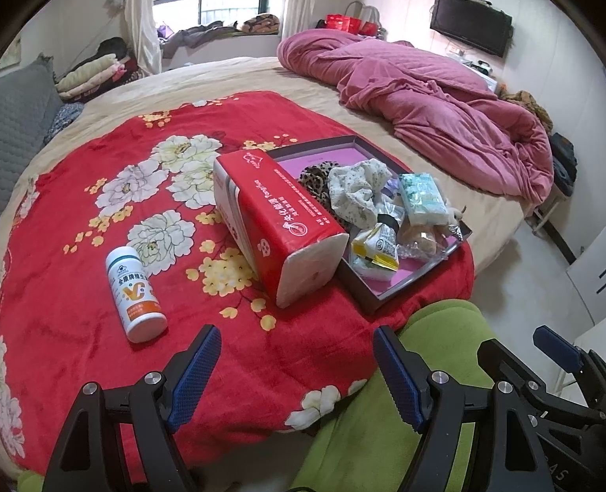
Query: Can you see whether the spot at (207, 159) or the spot at (332, 314) is farther from the camera?
Result: spot at (207, 159)
Query: whether the spot at (430, 228) is farther from the viewer than the spot at (379, 391)
Result: yep
Query: the depth at the spot at (143, 198) in cm?
Result: 33.8
Query: Looking at this photo, what's the depth of the spot at (170, 75) in cm?
Result: 104.1
